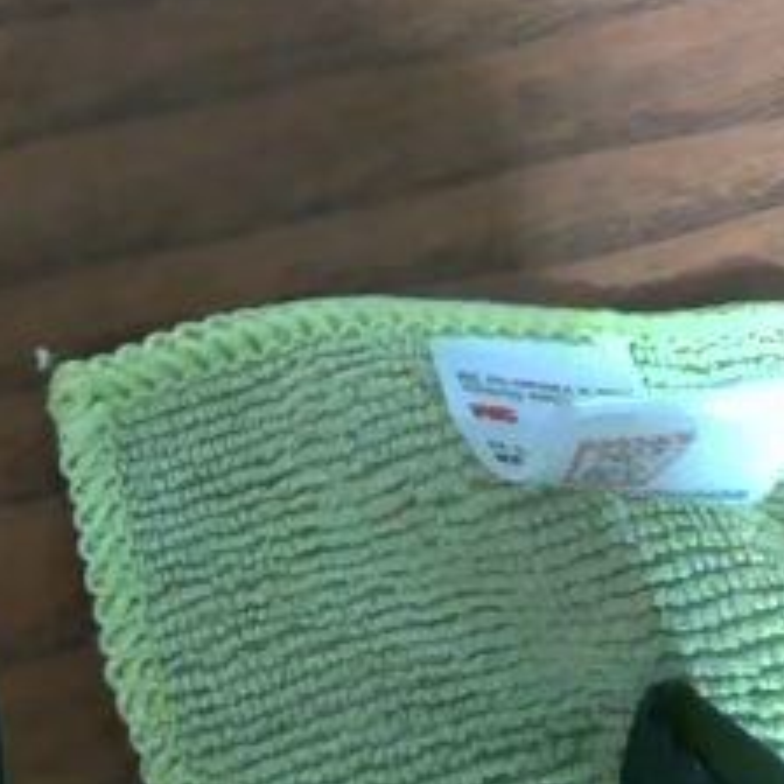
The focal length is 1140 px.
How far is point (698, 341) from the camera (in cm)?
11.2
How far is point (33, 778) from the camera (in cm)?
10.6
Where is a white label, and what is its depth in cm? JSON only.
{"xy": [561, 421], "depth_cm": 10.7}
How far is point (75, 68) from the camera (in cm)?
10.9
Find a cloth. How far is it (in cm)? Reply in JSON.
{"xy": [400, 621], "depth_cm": 10.2}
